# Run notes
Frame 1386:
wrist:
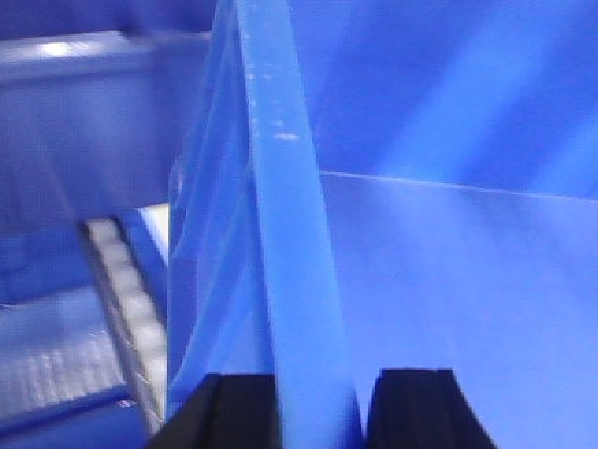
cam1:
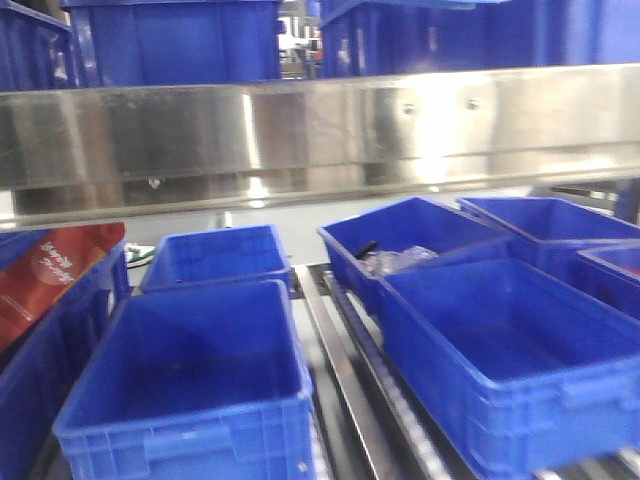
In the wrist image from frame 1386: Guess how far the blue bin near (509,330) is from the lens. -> 35.2 cm
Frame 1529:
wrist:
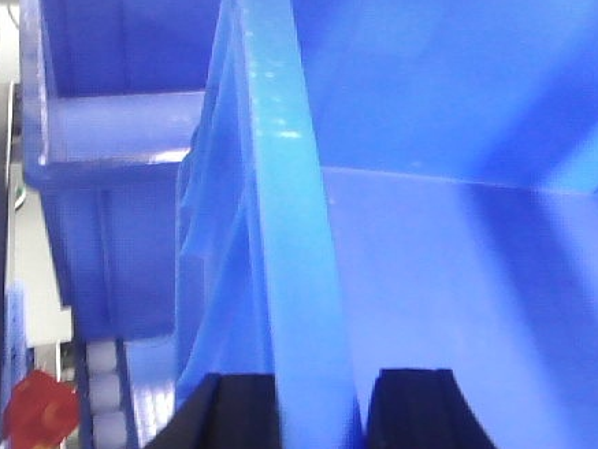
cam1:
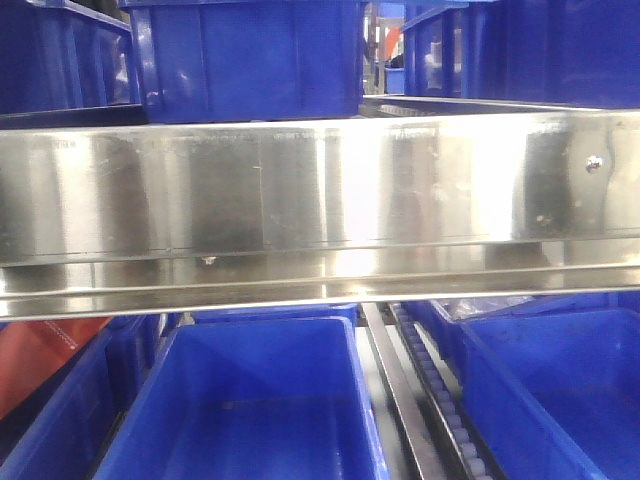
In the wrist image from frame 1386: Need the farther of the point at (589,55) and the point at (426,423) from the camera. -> the point at (589,55)
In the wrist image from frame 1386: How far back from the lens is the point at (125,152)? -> 55.0 cm
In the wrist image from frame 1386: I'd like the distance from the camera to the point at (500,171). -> 39.8 cm
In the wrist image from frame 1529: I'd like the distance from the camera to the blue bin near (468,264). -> 36.7 cm
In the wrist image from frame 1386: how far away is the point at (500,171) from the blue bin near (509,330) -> 9.9 cm
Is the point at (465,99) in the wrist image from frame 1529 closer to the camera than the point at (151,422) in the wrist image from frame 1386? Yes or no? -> yes
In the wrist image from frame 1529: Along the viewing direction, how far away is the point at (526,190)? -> 41.7 cm
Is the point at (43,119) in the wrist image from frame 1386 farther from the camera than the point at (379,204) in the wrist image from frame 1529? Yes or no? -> yes
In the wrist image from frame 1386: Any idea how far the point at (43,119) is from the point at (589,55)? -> 37.1 cm
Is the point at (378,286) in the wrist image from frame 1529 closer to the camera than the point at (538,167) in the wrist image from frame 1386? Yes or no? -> yes
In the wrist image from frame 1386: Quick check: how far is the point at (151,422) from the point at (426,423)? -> 43.8 cm
